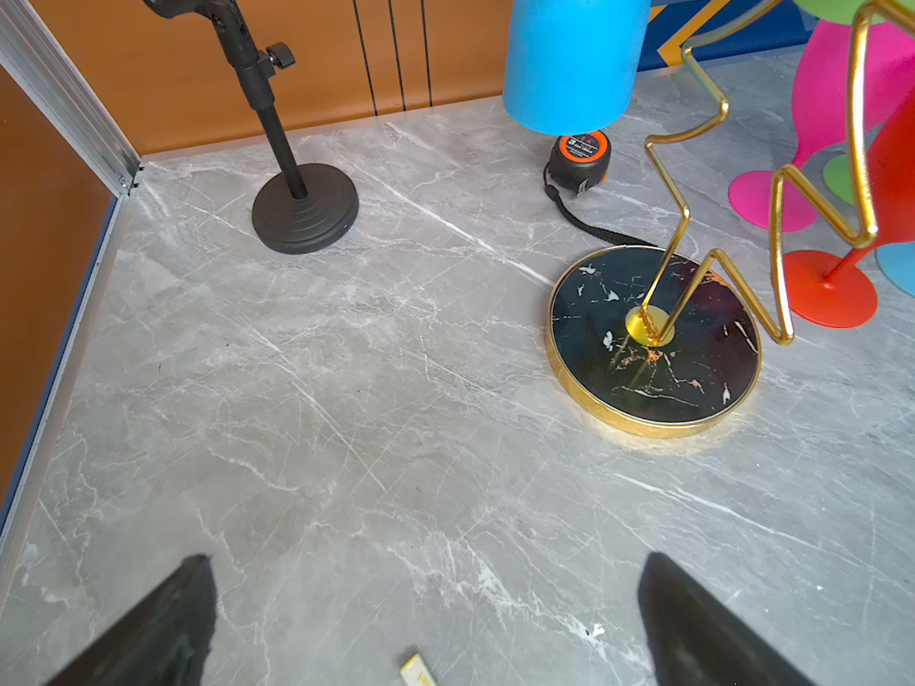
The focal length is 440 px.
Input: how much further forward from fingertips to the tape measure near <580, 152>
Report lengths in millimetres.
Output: roughly 387 mm
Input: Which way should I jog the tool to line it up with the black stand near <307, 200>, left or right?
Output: left
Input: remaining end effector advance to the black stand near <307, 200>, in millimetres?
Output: roughly 389 mm
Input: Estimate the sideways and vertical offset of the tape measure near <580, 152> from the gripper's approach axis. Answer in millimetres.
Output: 144 mm to the right and 42 mm up
